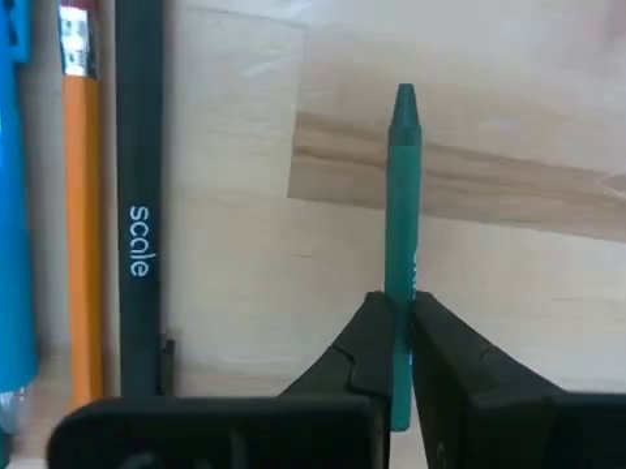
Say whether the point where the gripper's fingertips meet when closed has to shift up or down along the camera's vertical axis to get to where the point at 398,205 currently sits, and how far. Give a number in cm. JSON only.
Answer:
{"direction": "up", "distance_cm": 2.6}

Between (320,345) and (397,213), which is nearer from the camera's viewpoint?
(397,213)

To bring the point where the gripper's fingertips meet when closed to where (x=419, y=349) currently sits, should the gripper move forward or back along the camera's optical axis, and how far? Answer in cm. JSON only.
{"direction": "back", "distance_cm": 2.6}

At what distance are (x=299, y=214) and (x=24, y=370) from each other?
0.279 feet

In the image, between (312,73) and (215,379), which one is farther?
(215,379)

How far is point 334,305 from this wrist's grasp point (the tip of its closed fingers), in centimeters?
2.1

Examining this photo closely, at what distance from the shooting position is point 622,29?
0.339 feet

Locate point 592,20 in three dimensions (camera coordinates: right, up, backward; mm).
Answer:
(72, 56, -103)

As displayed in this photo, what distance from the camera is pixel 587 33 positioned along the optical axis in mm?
104

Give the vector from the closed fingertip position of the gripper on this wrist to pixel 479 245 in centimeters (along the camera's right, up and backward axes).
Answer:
(2.6, 1.6, -1.1)

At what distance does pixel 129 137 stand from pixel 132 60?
1.8 cm

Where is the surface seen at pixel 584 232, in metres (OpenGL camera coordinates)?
(0.080, 0.001, -0.117)

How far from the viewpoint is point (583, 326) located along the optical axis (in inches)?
4.88

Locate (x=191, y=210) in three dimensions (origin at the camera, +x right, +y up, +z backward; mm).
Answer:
(-32, 6, -117)

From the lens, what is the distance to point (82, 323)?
0.393 feet

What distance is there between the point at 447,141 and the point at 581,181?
0.134ft

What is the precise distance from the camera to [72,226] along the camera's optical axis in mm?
114

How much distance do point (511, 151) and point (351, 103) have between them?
1.80 inches

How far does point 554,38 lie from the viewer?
0.342 feet

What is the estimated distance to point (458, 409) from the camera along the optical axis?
0.197 feet

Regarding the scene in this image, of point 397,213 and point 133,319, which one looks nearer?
point 397,213

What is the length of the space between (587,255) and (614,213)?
0.57 inches

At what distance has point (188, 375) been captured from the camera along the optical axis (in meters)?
0.129

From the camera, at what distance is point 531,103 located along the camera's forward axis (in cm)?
10.8
